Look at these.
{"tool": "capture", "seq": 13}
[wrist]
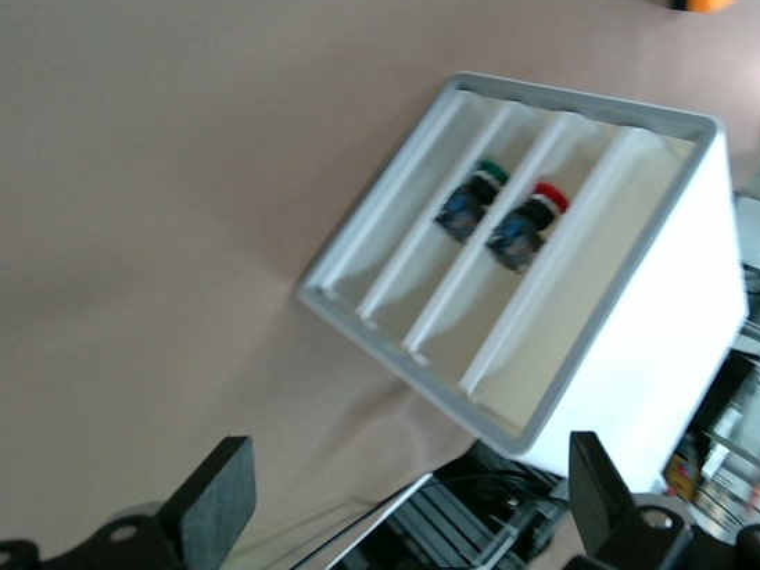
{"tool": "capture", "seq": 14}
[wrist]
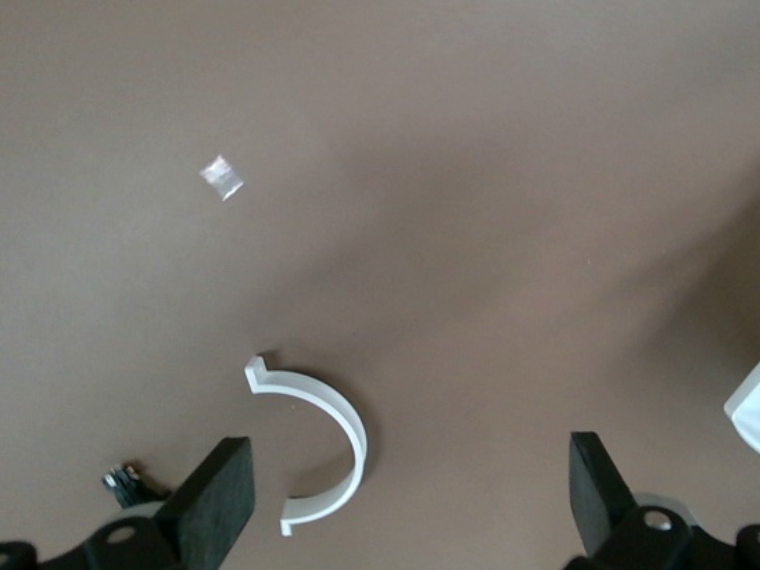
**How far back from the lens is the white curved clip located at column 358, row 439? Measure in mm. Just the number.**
499

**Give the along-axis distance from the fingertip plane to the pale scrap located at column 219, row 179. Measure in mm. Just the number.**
285

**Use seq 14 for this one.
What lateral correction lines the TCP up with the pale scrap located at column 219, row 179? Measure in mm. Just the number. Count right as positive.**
-178

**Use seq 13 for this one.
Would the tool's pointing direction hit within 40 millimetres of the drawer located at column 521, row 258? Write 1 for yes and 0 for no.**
0

